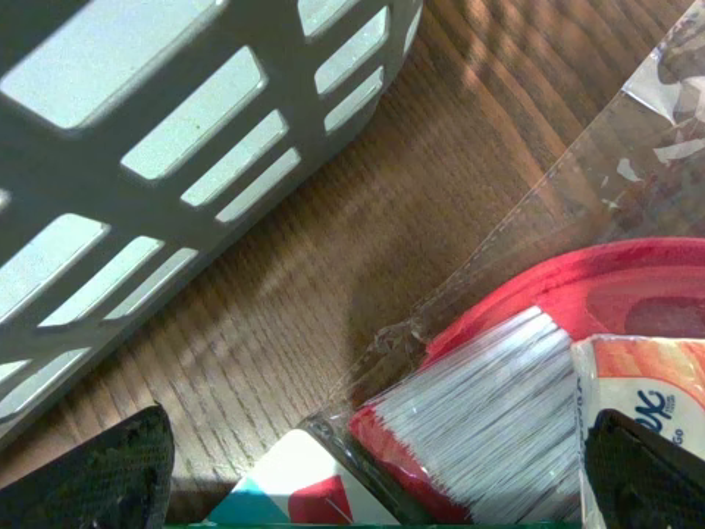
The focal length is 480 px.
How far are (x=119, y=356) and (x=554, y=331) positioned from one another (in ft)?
0.500

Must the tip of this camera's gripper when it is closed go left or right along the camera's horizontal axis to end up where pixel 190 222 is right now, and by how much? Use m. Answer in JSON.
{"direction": "left", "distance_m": 0.042}

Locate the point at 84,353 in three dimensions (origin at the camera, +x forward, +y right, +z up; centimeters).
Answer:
(13.1, -7.1, -2.4)

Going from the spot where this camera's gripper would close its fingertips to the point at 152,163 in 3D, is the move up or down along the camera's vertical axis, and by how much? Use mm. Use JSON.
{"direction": "up", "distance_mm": 51}

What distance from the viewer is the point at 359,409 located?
162 millimetres

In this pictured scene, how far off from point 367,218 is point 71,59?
0.433ft

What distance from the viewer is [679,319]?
0.150 m

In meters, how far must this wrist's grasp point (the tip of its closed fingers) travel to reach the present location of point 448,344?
0.067

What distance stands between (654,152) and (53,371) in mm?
207

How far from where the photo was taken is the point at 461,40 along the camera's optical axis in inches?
7.54

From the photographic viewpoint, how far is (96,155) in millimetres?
68

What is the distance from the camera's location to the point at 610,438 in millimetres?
84

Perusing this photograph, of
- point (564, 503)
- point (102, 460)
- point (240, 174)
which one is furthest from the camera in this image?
point (564, 503)

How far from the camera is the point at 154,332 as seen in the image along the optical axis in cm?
17.7

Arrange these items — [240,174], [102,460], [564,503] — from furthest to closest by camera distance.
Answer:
1. [564,503]
2. [240,174]
3. [102,460]

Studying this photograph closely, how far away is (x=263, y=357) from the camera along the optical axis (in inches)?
6.80

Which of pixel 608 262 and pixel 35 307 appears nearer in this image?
pixel 35 307

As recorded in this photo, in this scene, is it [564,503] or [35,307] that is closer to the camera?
[35,307]

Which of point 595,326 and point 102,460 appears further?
point 595,326

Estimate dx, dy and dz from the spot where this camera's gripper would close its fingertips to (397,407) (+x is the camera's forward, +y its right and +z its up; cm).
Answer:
(6.2, 1.0, -1.3)

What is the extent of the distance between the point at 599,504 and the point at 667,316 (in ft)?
0.294

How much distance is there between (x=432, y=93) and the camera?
18.8cm

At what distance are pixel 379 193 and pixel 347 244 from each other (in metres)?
0.023

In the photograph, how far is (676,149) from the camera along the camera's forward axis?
170 mm

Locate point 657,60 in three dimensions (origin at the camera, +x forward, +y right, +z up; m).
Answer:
(0.179, 0.120, 0.080)

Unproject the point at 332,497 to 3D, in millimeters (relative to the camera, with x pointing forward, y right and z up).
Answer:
(157, -6, -77)

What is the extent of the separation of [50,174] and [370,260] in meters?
0.122
